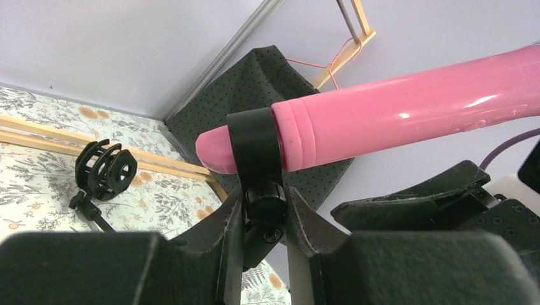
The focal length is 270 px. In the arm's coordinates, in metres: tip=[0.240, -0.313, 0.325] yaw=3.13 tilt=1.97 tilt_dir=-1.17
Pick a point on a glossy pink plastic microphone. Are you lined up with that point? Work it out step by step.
Glossy pink plastic microphone: pixel (340, 124)
Going straight down, the gripper lands: below the image
Error right in the image ≈ -0.005 m
Error up in the image ≈ -0.021 m, ignoring height (the point only appears above the landing spot because of the viewpoint)
Image right, in the arm's axes = (cos(yaw), sin(yaw)) = (cos(3.13), sin(3.13)) = (-1.000, 0.012)
Image up, in the arm's axes = (-sin(yaw), cos(yaw)) = (-0.012, -1.000)
Move = error right × image right + error up × image up = -0.005 × (-1.000, 0.012) + (-0.021) × (-0.012, -1.000) = (0.005, 0.021) m
Goal = tip + move = (0.240, -0.313) + (0.005, 0.021) = (0.245, -0.292) m
Distance to move = √(0.005² + 0.021²) = 0.022 m
Lined up (within 0.02 m)? 0.022 ≥ 0.02, so no
